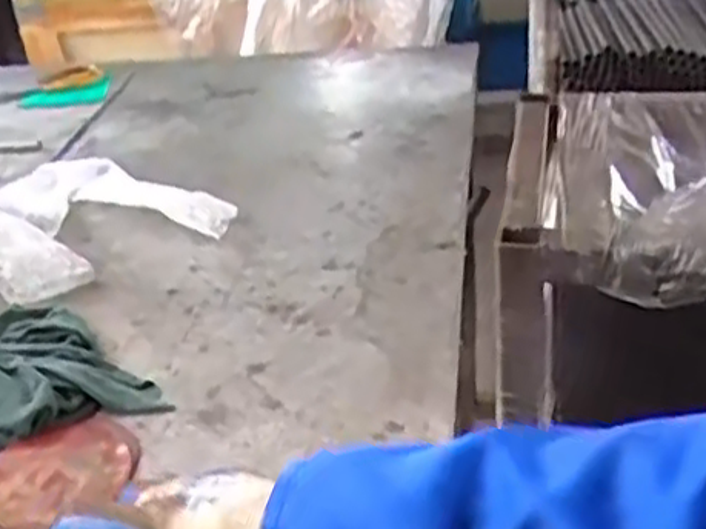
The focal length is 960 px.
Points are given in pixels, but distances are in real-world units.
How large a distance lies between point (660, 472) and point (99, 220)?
822 mm

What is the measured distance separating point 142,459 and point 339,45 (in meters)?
1.18

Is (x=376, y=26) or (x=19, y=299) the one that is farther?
(x=376, y=26)

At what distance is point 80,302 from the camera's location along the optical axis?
941mm

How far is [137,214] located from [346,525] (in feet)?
2.42

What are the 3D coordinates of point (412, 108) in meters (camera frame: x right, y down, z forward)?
(0.085, -0.222, 1.368)

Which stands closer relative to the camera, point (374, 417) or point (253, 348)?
point (374, 417)

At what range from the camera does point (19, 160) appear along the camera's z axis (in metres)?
1.27

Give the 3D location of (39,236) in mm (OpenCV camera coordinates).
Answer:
(-326, -30, 987)

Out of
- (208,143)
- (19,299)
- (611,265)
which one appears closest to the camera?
(611,265)

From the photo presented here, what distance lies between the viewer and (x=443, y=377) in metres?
0.81

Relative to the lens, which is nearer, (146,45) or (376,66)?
(376,66)

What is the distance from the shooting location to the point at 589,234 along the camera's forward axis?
60.0 cm

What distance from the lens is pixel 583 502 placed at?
403 mm

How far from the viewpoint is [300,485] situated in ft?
1.49

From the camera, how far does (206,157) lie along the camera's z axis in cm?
122.7

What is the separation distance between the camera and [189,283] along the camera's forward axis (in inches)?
37.73

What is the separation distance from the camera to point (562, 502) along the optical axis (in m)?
0.40

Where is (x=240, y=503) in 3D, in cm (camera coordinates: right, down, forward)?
(-5.5, 11.7, 47.0)

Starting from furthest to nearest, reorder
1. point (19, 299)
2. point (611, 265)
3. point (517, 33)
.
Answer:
1. point (517, 33)
2. point (19, 299)
3. point (611, 265)

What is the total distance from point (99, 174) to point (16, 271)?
0.27 metres

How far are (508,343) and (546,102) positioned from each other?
9.23 inches

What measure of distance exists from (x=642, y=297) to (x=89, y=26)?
150.7cm
